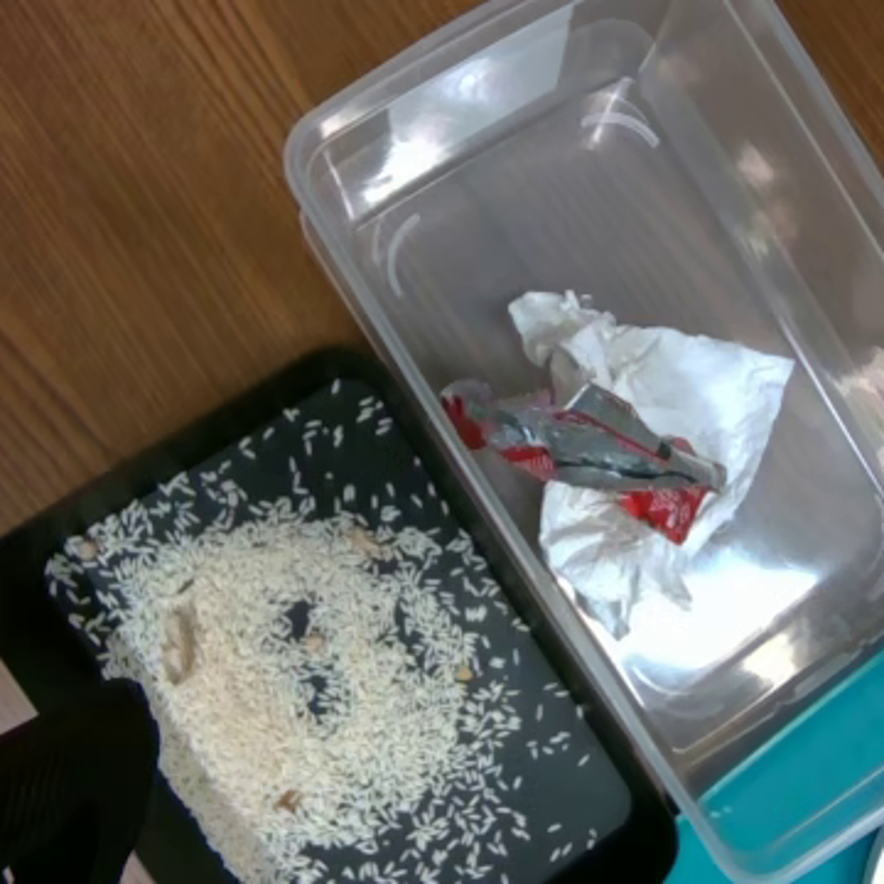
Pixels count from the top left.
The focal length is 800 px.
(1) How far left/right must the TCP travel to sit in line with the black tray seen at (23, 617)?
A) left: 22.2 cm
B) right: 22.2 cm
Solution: A
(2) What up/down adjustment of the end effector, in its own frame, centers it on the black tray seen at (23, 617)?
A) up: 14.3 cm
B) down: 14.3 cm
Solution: B
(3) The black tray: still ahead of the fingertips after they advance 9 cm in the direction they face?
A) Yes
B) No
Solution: A
